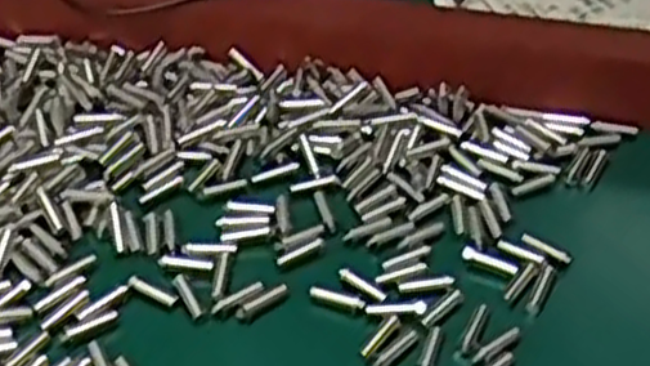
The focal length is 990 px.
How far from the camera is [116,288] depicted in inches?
14.33

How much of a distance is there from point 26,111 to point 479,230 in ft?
0.643

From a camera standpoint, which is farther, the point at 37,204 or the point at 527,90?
the point at 527,90

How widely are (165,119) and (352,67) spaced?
8.6cm

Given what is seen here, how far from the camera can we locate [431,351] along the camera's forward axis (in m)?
0.342

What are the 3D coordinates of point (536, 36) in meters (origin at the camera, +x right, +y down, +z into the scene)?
(0.092, -0.063, 0.428)

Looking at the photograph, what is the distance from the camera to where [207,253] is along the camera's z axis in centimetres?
37.7

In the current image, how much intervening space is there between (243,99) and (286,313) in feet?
0.375

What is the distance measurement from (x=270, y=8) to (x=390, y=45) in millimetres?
57

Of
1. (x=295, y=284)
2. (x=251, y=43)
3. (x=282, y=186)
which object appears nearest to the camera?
(x=295, y=284)

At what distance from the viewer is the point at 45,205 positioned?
1.273 feet

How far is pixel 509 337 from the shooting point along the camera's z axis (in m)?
0.347

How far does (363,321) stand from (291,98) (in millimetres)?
119

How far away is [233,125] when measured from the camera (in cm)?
42.6

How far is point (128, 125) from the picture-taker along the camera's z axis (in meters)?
0.421

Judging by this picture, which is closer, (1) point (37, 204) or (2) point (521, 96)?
(1) point (37, 204)

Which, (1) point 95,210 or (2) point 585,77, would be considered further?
(2) point 585,77

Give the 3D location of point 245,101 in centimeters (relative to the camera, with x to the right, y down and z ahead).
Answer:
(-3.5, -3.6, 43.6)

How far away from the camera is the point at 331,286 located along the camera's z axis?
36.7cm

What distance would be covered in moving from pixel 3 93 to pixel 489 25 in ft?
0.697

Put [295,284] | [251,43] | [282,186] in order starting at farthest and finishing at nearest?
[251,43], [282,186], [295,284]

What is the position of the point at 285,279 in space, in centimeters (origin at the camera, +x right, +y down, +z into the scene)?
(-1.5, 3.6, 37.3)

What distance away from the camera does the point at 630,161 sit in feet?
1.397
